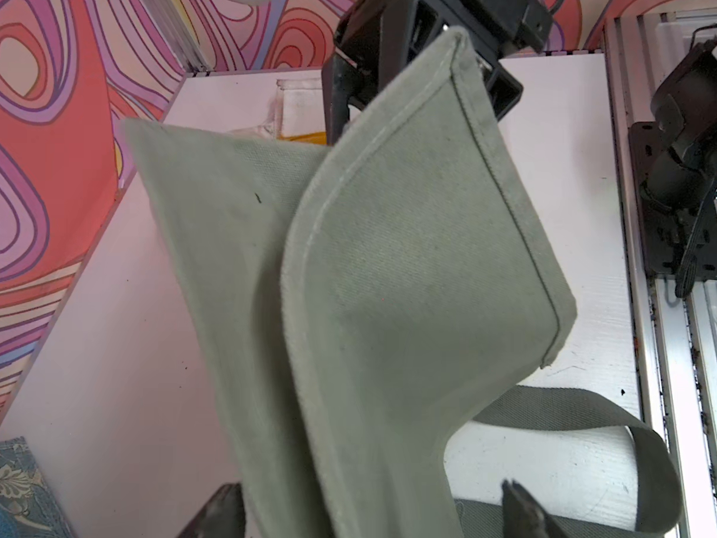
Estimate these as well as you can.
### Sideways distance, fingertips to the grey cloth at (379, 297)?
right 0.4 centimetres

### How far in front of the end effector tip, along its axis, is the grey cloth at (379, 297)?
7.1 centimetres

